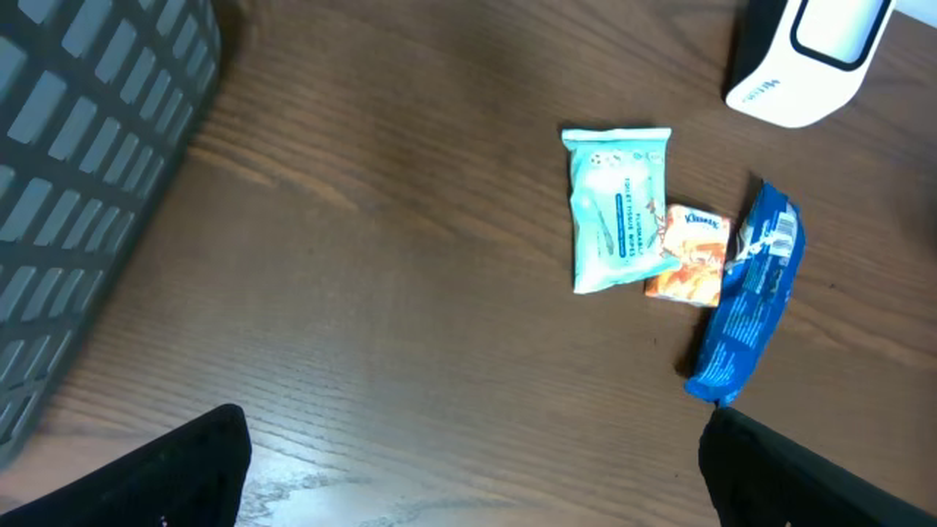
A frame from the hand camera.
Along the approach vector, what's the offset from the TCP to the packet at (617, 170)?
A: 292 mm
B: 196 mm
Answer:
A
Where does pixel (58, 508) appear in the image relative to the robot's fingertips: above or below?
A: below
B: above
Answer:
A
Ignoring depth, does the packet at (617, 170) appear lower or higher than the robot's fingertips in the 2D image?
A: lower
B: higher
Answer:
B
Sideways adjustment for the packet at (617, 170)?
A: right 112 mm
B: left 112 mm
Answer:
A
